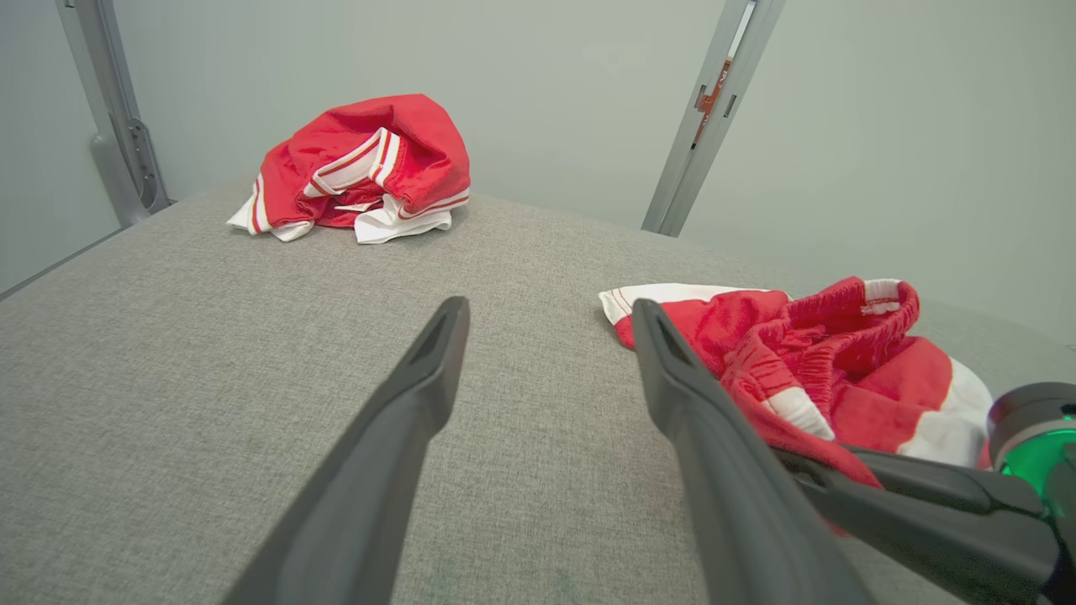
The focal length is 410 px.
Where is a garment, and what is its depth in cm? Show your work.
Position in the image: (367, 173)
Edges: (250, 197), (465, 152)
Size in pixels = √((465 - 250)² + (197 - 152)²) = 220 px
Real size ≈ 17.9 cm
Distance from the camera = focal length · real size / size in pixels = 410 · 17.9 / 220 = 33.4 cm
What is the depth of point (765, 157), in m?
0.69
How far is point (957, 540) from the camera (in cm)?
10.1
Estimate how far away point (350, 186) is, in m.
0.34
